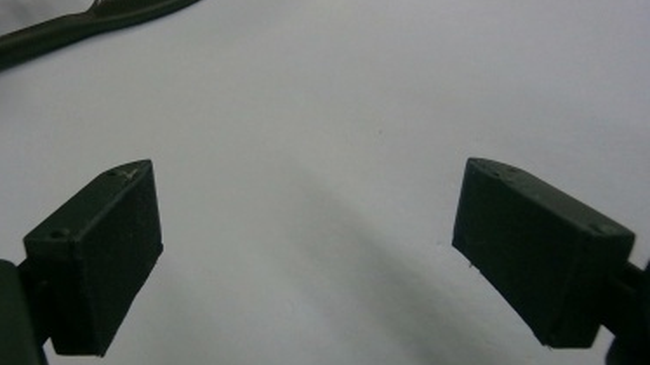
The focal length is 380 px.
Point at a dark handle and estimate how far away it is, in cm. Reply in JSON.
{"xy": [14, 47], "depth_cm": 28.8}
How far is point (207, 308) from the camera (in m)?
0.152
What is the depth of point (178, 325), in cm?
15.1
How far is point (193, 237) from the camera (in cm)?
17.2
